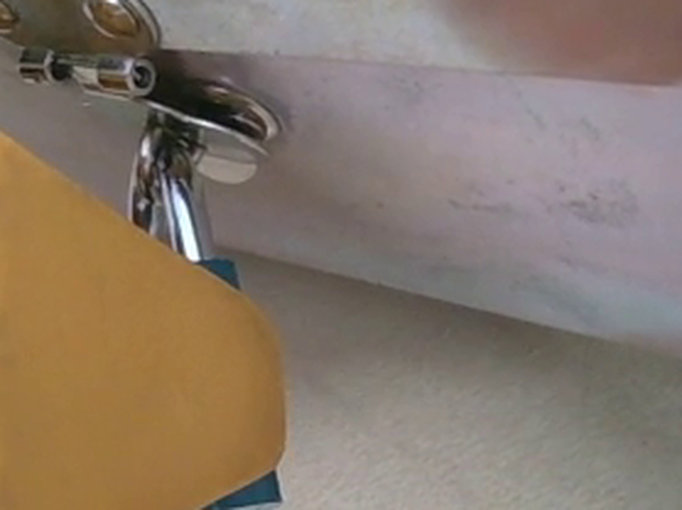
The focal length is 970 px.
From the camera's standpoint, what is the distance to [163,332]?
0.074 meters

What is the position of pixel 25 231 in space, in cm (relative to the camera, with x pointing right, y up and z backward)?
(-2.1, 0.2, -6.2)

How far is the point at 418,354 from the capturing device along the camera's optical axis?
0.159 meters

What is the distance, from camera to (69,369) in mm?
63

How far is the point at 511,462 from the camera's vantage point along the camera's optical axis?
0.483ft

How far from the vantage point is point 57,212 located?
65mm

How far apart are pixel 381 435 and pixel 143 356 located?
9.1 centimetres

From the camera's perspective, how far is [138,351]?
7.0cm

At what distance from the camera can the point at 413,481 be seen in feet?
0.497

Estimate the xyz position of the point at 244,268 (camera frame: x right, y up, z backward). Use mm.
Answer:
(-18, -3, -177)

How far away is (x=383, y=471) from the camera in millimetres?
154

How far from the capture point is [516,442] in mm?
148

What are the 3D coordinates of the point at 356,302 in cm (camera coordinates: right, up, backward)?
(0.2, -0.8, -16.6)
